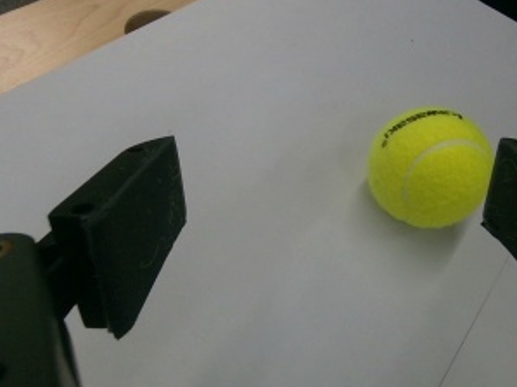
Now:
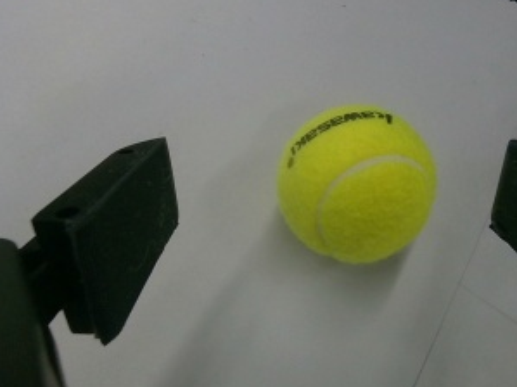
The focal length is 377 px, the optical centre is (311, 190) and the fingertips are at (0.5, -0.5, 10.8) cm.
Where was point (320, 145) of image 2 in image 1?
[410, 130]
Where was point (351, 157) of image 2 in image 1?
[433, 139]
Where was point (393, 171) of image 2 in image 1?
[464, 151]
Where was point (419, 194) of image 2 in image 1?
[482, 170]
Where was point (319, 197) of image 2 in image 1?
[407, 167]
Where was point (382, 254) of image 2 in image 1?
[450, 219]
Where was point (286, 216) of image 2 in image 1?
[374, 186]
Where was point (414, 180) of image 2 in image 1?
[479, 160]
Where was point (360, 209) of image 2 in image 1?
[438, 176]
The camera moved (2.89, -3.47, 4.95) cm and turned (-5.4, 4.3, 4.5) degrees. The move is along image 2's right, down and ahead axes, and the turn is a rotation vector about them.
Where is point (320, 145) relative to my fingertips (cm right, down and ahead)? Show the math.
In image 1: (410, 130)
Lens distortion: small
Without the rotation = (410, 130) rotated by (5.4, -4.3, -4.5) degrees = (376, 88)
Shift in y = 88 - 145 = -57 px
Pixels from centre = 88 - 190 = -102 px
Depth = (focal length * move down - pixels from centre * move ahead) / shift = (377 * (-3.47) - (-102) * 4.95) / (-57) = (-1308.19 - (-504.9)) / (-57) = -803.29 / (-57) = 14.1 cm
Right of the camera = (x - centre x) * depth / focal length = (320 - 311) * 14.1 / 377 = 0.3 cm
Down from the camera = (y - centre y) * depth / focal length = (145 - 190) * 14.1 / 377 = -1.7 cm
Offset = (right, down, depth) - fingertips = (0.3, -1.7, 14.1) - (0.5, -0.5, 10.8) = (-0.2, -1.2, 3.3) cm
Between the fingers? no
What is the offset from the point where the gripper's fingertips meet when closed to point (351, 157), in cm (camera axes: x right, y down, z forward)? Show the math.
In image 1: (433, 139)
Lens distortion: small
Without the rotation = (433, 139) rotated by (5.4, -4.3, -4.5) degrees = (399, 95)
Shift in y = 95 - 157 = -62 px
Pixels from centre = 95 - 190 = -95 px
Depth = (focal length * move down - pixels from centre * move ahead) / shift = (377 * (-3.47) - (-95) * 4.95) / (-62) = (-1308.19 - (-470.25)) / (-62) = -837.94 / (-62) = 13.5 cm
Right of the camera = (x - centre x) * depth / focal length = (351 - 311) * 13.5 / 377 = 1.4 cm
Down from the camera = (y - centre y) * depth / focal length = (157 - 190) * 13.5 / 377 = -1.2 cm
Offset = (right, down, depth) - fingertips = (1.4, -1.2, 13.5) - (0.5, -0.5, 10.8) = (0.9, -0.7, 2.7) cm
Between the fingers? no
